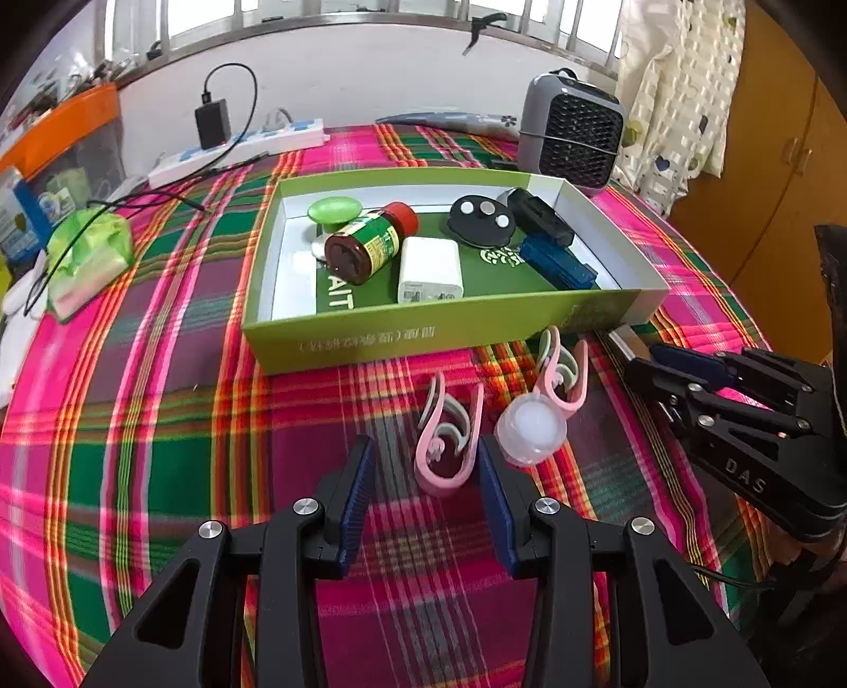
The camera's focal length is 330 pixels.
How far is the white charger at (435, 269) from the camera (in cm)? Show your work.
True size ≈ 3.1 cm
Edge pixels: (400, 269), (460, 269)
Size in pixels = 460 - 400 = 60 px
Distance from the camera = focal length * true size / size in pixels = 330 * 3.1 / 60 = 17.1 cm
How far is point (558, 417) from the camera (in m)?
0.12
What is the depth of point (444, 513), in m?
0.11
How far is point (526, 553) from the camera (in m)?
0.07
